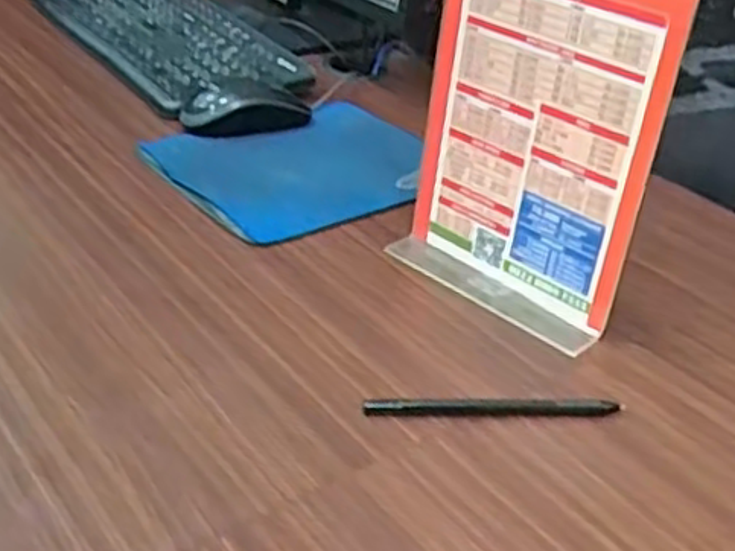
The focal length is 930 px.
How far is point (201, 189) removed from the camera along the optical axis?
677mm

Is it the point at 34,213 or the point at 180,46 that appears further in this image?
the point at 180,46

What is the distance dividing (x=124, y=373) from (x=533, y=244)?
25.8cm

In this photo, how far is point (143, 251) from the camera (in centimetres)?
59.9

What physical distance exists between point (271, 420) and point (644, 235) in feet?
1.113

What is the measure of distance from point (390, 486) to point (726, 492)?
16.8 cm

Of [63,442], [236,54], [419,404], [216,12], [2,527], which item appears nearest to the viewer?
[2,527]

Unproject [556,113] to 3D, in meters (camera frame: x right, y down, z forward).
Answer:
(0.109, -0.094, 0.536)

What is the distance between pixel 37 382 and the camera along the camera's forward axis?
47.0cm

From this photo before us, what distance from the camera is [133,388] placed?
1.557 ft

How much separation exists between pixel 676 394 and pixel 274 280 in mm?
247

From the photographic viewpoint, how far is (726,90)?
2.433 ft

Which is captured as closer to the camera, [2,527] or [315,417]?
[2,527]

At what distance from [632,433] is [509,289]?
0.450 feet

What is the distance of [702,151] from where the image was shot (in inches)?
30.17

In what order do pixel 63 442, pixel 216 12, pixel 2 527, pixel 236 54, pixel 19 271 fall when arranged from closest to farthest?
1. pixel 2 527
2. pixel 63 442
3. pixel 19 271
4. pixel 236 54
5. pixel 216 12

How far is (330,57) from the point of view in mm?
927

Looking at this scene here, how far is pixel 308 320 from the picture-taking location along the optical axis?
0.549 metres

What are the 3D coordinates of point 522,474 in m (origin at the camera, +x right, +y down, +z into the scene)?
(0.075, 0.096, 0.452)

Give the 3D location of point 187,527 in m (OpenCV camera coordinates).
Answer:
(-0.078, 0.110, 0.403)

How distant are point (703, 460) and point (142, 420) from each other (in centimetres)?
28.4

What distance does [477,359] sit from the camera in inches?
21.08

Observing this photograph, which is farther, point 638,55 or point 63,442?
point 638,55
